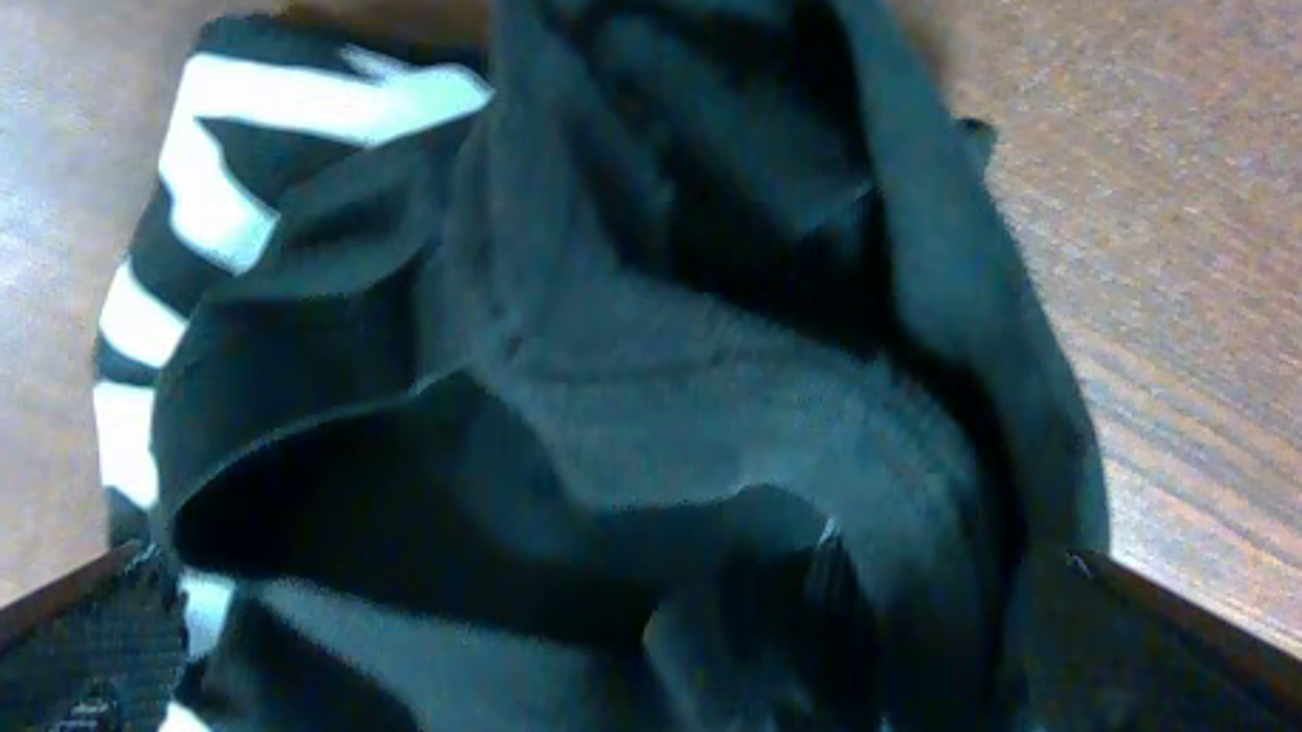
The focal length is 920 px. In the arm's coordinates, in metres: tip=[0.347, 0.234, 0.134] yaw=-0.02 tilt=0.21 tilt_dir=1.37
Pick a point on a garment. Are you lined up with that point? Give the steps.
Garment: pixel (616, 458)
Spot straight below the gripper: (593, 422)
Gap right in the image ≈ 0.003 m
Gap up in the image ≈ -0.006 m
Image right, in the arm's axes = (cos(yaw), sin(yaw)) = (cos(-0.02), sin(-0.02)) = (1.000, -0.020)
Image up, in the arm's axes = (-sin(yaw), cos(yaw)) = (0.020, 1.000)
Move = gap right * image right + gap up * image up = 0.003 * (1.000, -0.020) + (-0.006) * (0.020, 1.000) = (0.003, -0.006) m
Goal = tip + move = (0.347, 0.234) + (0.003, -0.006) = (0.350, 0.228) m
Distance to move = sqrt(0.003^2 + (-0.006)^2) = 0.007 m
Lined up (within 0.02 m)? 0.007 < 0.02, so yes
